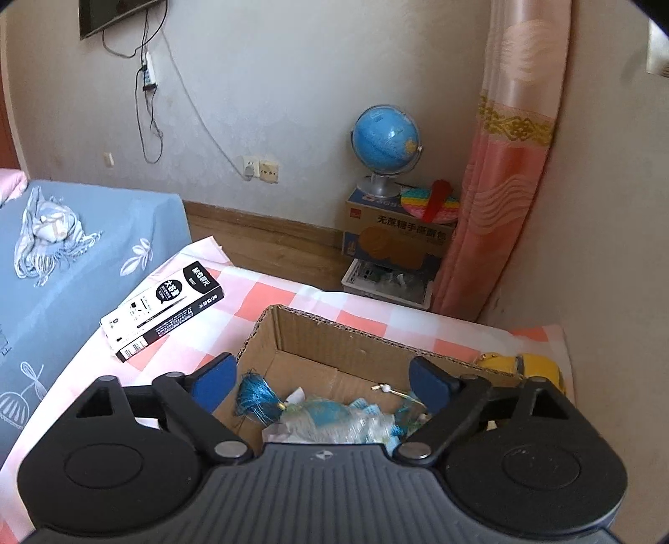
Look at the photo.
Which of the box at <334, 351> and the blue patterned pouch at <334, 418> is at the front, depth-wise?
The blue patterned pouch

For this image, determine the depth of point <185, 274>. I need it in mm.
368 mm

For this image, is the camera closer to point <159, 180> or not, when compared with point <323, 199>? Return a boolean.
False

Is point <398, 295> more in the foreground than point <254, 385>? Return a boolean.
False

what depth is point <280, 239> at
I need it in mm.
1355 mm

camera to point <291, 240> distance pls
I need it in mm.
1348 mm

